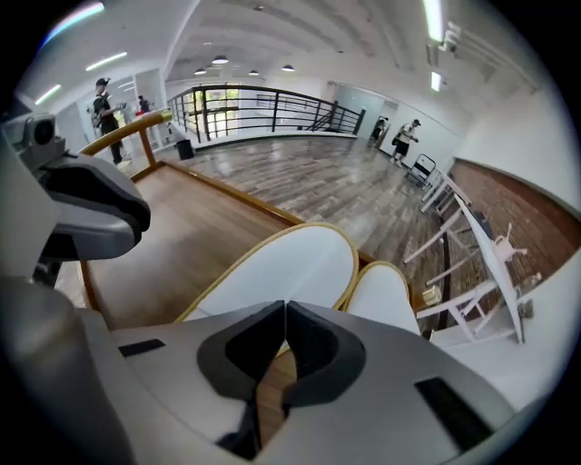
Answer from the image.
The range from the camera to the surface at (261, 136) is 239 cm.
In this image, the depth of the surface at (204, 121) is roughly 159 cm.
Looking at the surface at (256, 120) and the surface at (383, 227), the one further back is the surface at (256, 120).
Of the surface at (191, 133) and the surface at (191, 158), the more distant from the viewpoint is the surface at (191, 133).
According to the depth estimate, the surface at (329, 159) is 227 cm from the camera.
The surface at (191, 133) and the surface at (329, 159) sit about 287 cm from each other.
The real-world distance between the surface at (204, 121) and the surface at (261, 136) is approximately 114 cm.
